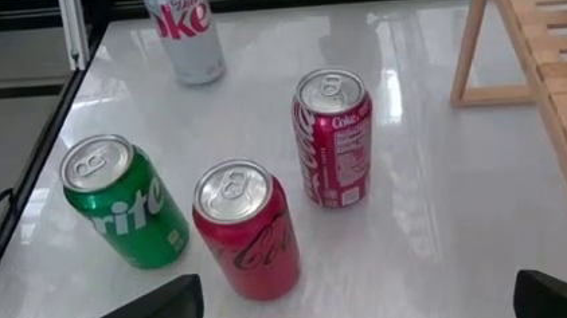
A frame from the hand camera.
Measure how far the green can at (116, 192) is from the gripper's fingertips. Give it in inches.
around 10.2 inches
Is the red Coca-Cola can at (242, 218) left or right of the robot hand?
left
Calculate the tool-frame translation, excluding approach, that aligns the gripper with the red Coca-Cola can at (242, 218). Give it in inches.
left: 2.3 inches, then down: 1.6 inches
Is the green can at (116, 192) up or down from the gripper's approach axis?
down
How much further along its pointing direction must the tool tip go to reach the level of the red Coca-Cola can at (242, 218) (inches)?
around 6.7 inches
